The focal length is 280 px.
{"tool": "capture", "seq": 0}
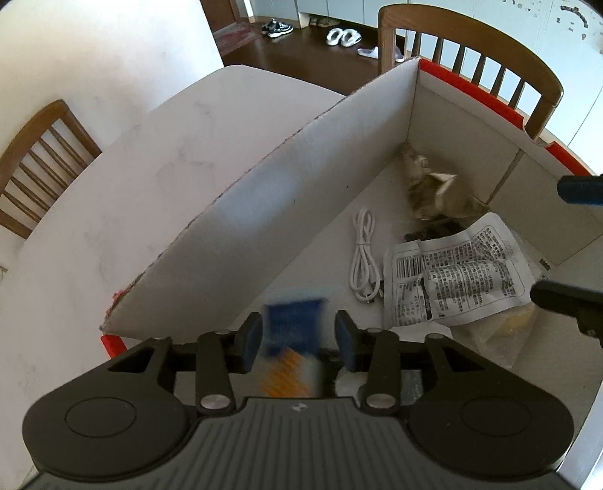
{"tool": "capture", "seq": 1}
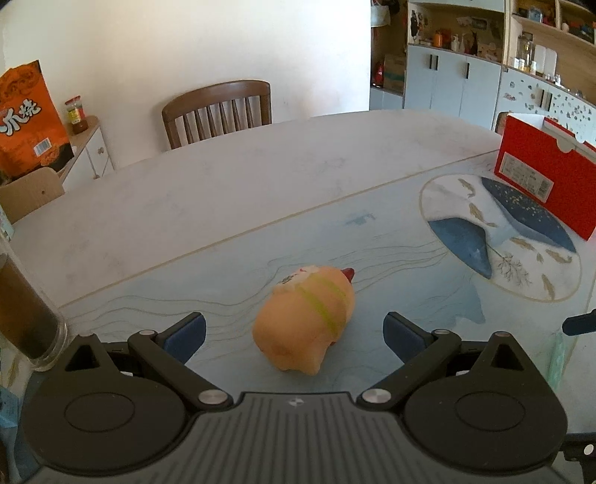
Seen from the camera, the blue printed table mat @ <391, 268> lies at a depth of 23.0cm.
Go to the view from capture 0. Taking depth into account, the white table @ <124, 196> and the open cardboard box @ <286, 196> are 24.4cm apart.
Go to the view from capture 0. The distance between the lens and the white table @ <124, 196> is 29.4cm.
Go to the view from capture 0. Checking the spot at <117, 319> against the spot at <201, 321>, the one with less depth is the spot at <117, 319>.
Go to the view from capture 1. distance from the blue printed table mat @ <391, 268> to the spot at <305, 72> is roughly 117.7cm
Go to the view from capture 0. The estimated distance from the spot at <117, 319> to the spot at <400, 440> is 12.9cm.
